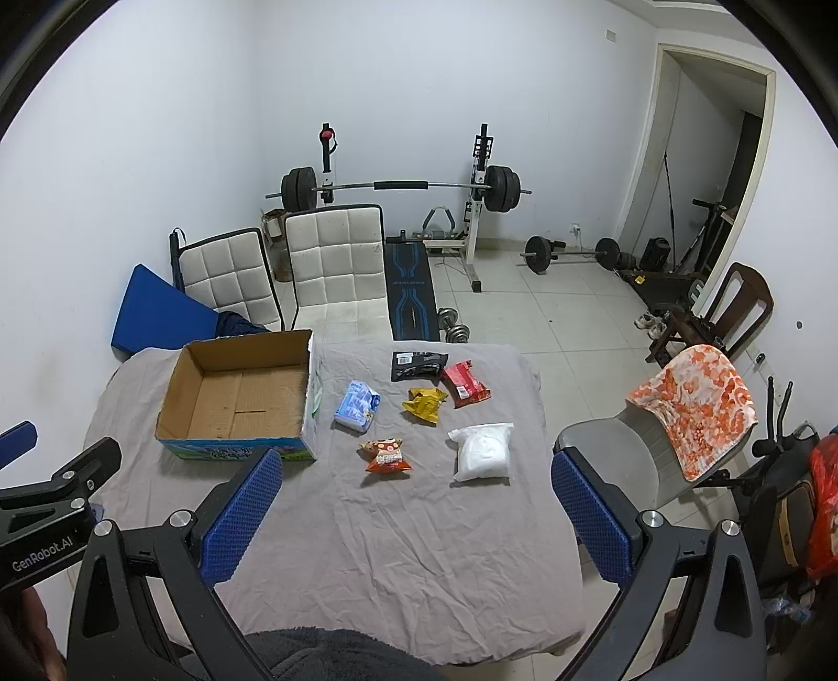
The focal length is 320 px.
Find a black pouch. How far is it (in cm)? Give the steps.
Position in the image: (418, 364)
Edges: (392, 366), (444, 366)
Apparent size = 444 - 392 = 52 px
True size: about 11.8 cm
Distance = focal length * true size / apparent size = 320 * 11.8 / 52 = 72.6 cm
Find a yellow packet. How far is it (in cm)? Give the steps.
Position in the image: (425, 405)
Edges: (409, 396), (439, 408)
Apparent size = sqrt((439 - 409)^2 + (408 - 396)^2) = 32 px
True size: about 6.5 cm
Distance = focal length * true size / apparent size = 320 * 6.5 / 32 = 65.0 cm
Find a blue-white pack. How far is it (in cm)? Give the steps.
Position in the image: (357, 405)
Edges: (343, 399), (374, 414)
Apparent size = sqrt((374 - 343)^2 + (414 - 399)^2) = 34 px
True size: about 7.0 cm
Distance = focal length * true size / apparent size = 320 * 7.0 / 34 = 65.9 cm
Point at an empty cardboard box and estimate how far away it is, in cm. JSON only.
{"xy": [239, 396], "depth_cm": 65.8}
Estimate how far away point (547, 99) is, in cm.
155.7
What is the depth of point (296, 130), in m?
1.63
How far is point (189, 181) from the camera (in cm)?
98.5
